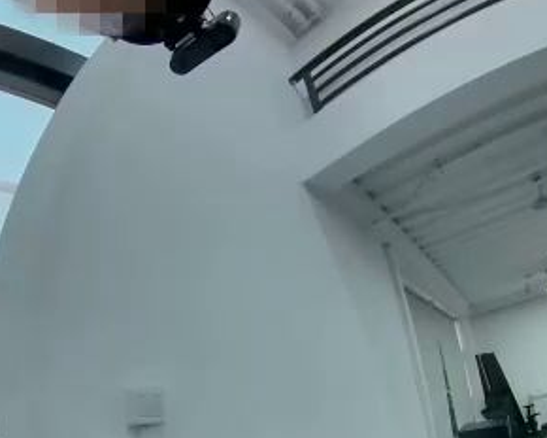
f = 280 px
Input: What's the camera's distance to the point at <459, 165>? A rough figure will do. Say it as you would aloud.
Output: Six feet.
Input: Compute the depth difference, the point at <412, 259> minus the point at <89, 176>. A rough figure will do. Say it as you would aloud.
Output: Seven feet.
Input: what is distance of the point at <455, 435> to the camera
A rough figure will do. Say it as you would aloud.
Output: Eight feet.
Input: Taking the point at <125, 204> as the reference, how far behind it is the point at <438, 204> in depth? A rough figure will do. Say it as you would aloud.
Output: Five feet.
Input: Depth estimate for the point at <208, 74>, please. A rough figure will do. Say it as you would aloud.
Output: Five feet.
